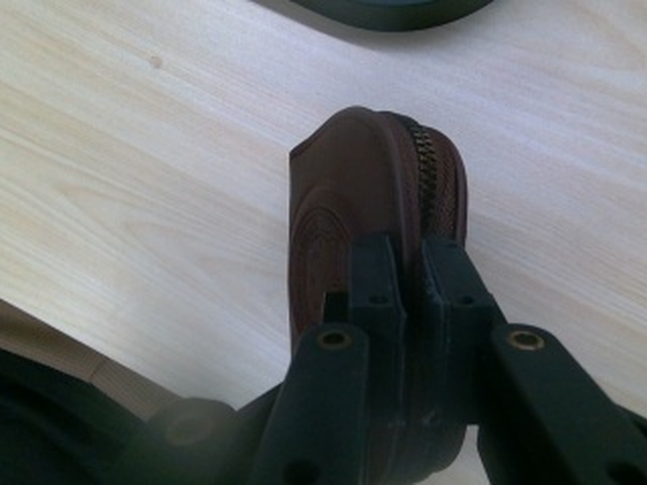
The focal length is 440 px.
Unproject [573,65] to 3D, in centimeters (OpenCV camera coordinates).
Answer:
(10.8, -7.7, 18.0)

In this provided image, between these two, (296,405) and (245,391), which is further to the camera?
(245,391)

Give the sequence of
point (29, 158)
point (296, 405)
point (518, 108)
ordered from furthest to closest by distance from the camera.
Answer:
1. point (29, 158)
2. point (518, 108)
3. point (296, 405)

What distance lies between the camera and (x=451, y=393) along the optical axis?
7.8 centimetres

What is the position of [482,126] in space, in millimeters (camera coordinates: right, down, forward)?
(71, -52, 191)

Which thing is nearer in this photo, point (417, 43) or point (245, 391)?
point (417, 43)

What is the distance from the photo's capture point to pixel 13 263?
250 millimetres

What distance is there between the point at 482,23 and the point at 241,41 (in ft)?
0.36

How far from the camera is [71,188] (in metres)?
0.24

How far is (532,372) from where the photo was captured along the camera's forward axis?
0.06 metres

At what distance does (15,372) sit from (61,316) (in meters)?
0.11

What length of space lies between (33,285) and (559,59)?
285 millimetres

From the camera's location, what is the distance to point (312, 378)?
0.06 m

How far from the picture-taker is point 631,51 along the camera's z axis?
0.17 m

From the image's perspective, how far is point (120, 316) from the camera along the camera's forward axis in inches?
9.45

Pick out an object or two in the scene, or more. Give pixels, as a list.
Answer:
- pouch (371, 203)

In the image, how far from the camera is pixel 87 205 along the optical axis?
0.777 feet
